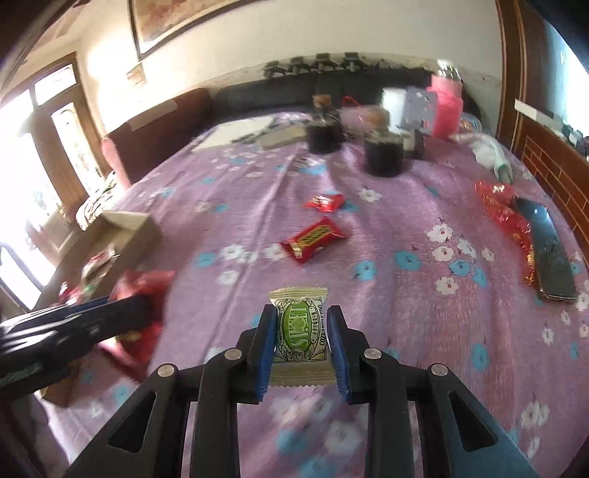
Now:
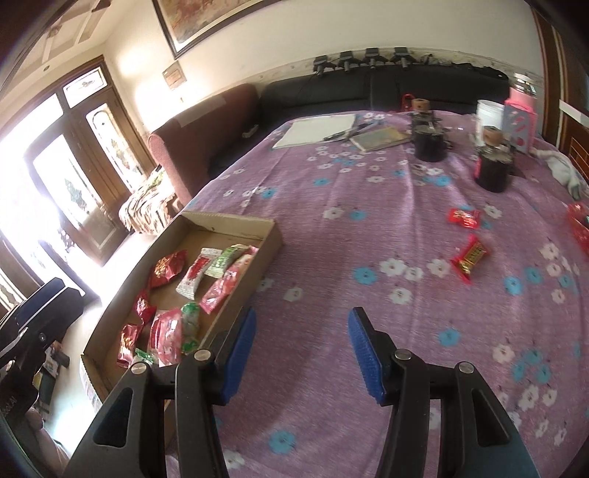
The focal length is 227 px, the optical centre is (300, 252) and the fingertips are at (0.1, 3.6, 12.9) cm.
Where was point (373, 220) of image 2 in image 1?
[233, 211]
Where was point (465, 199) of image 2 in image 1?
[335, 184]
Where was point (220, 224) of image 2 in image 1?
[122, 220]
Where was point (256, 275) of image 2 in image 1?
[127, 261]
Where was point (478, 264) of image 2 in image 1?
[325, 247]
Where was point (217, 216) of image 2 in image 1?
[119, 213]
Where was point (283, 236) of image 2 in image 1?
[161, 229]
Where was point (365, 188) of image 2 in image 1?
[239, 183]
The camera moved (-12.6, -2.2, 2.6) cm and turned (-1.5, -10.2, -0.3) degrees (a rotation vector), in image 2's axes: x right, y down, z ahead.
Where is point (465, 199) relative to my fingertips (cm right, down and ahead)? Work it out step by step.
Match in image 1: (335, 184)
Lens distortion: too large to triangulate
Depth by eye ~ 23.7 cm
Right of the camera ~ 21.9 cm
Down from the camera ~ -7.1 cm
From the fingertips = (right, down, depth) - fingertips = (21.9, -7.1, 23.7) - (0.1, 3.6, 12.9) = (21.8, -10.7, 10.8) cm
Would the fingertips close on that exact spot? no
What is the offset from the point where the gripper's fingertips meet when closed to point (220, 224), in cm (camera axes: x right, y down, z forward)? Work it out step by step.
Match in image 1: (122, 220)
Lens distortion: too large to triangulate
Depth by eye ~ 31.4 cm
Right of the camera ~ -11.7 cm
Down from the camera ~ -4.2 cm
From the fingertips = (right, down, depth) - fingertips = (-11.7, -4.2, 31.4) - (0.1, 3.6, 12.9) = (-11.8, -7.8, 18.5) cm
Would the fingertips close on that exact spot? no
